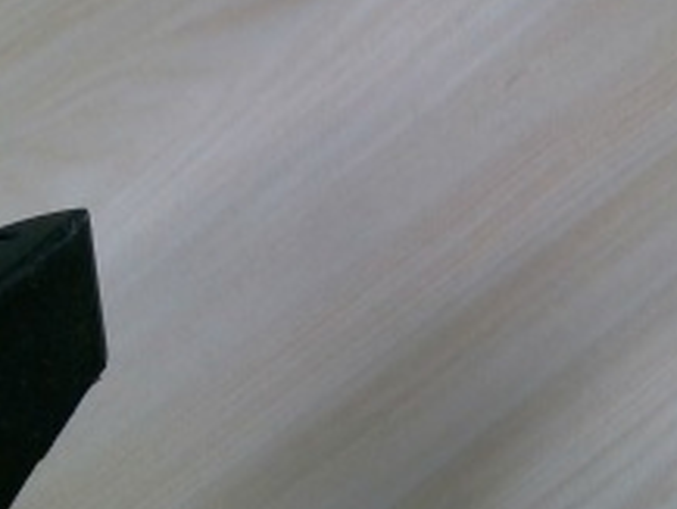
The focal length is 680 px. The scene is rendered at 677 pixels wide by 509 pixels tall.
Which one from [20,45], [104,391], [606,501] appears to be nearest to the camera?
[606,501]

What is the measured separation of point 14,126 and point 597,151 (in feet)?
0.575

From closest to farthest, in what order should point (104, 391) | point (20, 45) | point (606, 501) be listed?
point (606, 501)
point (104, 391)
point (20, 45)

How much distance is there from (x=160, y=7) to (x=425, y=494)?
16.6 cm

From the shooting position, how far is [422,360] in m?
0.182

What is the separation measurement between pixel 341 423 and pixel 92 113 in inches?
4.71

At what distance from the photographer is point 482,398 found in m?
0.177

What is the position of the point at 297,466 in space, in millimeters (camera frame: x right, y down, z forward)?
(-10, 55, 180)

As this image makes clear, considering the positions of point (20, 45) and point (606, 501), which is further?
point (20, 45)

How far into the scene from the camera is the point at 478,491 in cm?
17.2

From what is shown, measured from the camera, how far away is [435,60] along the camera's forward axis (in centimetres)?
20.1

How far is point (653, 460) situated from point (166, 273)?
140mm

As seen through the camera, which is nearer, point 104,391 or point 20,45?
point 104,391

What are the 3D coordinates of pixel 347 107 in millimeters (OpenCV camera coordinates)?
(3, -44, 201)

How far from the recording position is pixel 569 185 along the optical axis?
187mm

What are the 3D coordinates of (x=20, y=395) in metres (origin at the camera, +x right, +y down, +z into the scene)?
(-0.035, 0.015, 0.077)

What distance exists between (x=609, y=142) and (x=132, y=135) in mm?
141

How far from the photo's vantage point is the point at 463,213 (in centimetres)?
18.9

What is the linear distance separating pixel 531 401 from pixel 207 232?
0.332 ft

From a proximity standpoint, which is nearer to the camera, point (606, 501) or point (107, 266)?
point (606, 501)

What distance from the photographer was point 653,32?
194 millimetres

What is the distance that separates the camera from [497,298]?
0.599 ft

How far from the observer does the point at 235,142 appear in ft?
0.665
